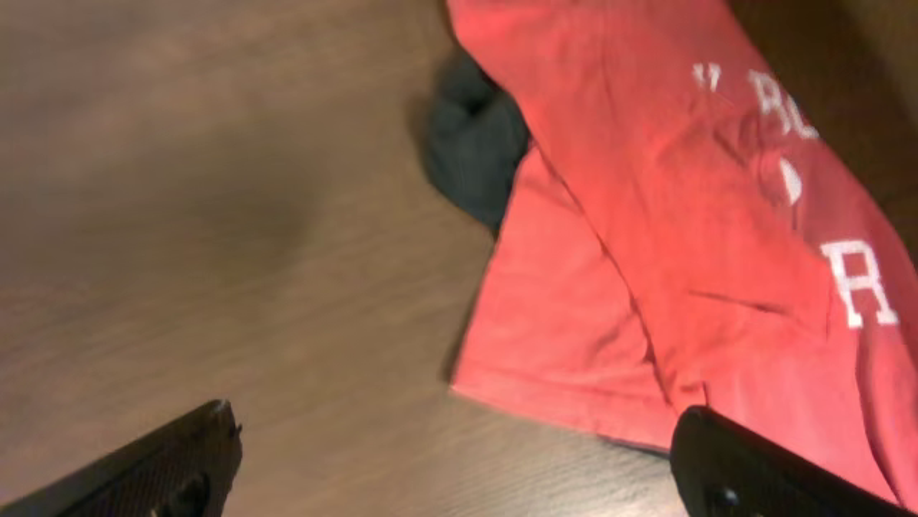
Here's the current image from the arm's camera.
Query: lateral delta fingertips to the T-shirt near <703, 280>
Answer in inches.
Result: My estimate is 5.5 in to the right.
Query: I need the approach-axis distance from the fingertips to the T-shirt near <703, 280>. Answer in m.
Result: Something like 0.163 m.
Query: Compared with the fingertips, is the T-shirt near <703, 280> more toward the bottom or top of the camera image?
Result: The T-shirt near <703, 280> is closer to the top edge than the fingertips.
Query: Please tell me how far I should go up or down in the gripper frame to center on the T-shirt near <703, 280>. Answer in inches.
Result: The gripper should go 2.0 in down.
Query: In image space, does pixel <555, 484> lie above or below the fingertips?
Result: Pixel <555, 484> appears below the fingertips in the image.
